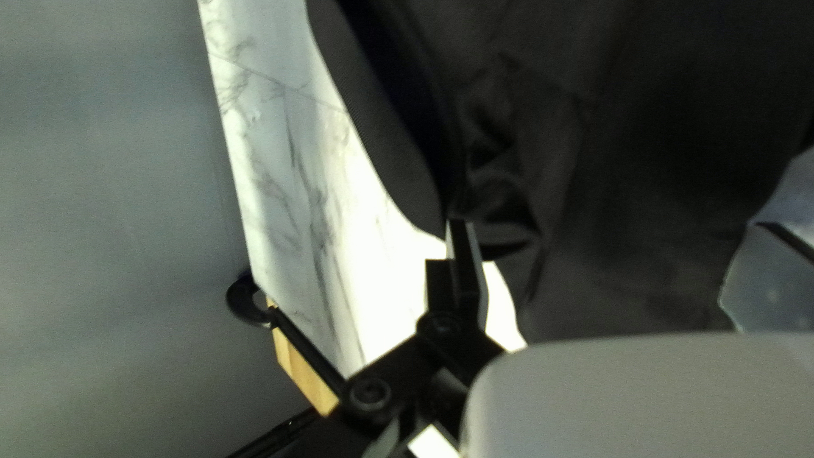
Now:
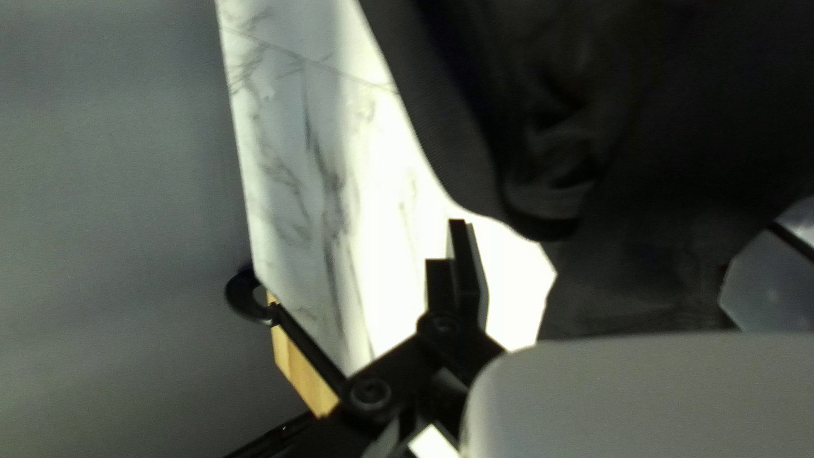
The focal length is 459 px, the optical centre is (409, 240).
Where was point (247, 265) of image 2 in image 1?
[245, 272]
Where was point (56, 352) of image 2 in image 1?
[70, 361]
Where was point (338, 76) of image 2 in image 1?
[315, 103]
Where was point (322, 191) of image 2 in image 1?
[308, 205]
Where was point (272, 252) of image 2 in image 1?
[268, 260]
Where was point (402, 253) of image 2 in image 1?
[382, 261]
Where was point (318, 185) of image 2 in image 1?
[304, 200]
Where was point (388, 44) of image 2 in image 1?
[347, 91]
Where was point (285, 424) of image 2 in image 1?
[291, 419]
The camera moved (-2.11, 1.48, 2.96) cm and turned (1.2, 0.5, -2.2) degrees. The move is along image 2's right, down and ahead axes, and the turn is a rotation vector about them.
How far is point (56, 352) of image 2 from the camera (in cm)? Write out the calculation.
Same point in image 1: (70, 361)
Lens distortion: small
Without the rotation = (70, 361) rotated by (-1.2, -0.5, 2.2) degrees = (57, 359)
Shift in y = 359 - 352 = 7 px, too small to triangulate
Depth ~ 52.2 cm
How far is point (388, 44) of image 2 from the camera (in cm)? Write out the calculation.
Same point in image 1: (347, 91)
Lens distortion: small
Without the rotation = (347, 91) rotated by (-1.2, -0.5, 2.2) degrees = (349, 99)
Shift in y = 99 - 44 = 55 px
Pixels from centre = 99 - 240 = -141 px
Depth = (focal length * move down - pixels from centre * move ahead) / shift = (459 * 1.48 - (-141) * 2.96) / 55 = (679.32 - (-417.36)) / 55 = 1096.68 / 55 = 19.9 cm
